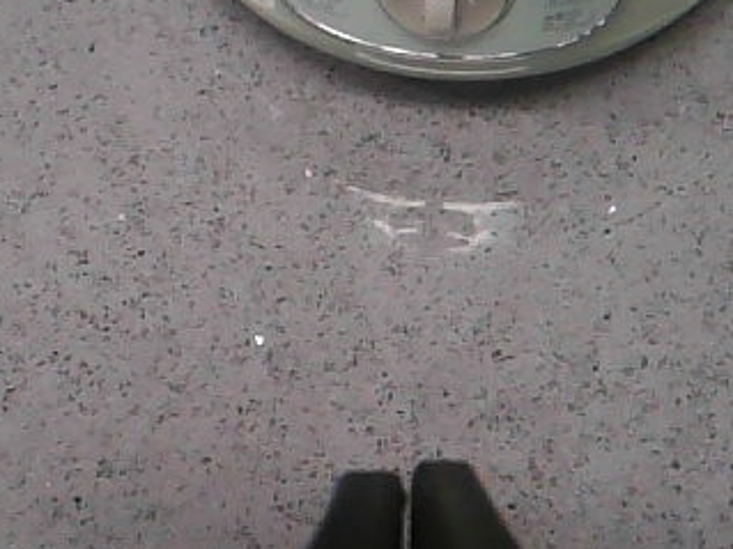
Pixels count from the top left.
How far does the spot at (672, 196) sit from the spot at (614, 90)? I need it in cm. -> Approximately 4.9 cm
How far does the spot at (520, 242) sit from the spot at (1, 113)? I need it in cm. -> Approximately 20.3 cm
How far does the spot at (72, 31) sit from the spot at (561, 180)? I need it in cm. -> Approximately 20.1 cm
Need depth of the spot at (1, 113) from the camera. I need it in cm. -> Approximately 43.5 cm
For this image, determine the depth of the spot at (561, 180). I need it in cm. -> Approximately 41.2 cm
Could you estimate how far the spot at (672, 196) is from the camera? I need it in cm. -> Approximately 40.7 cm
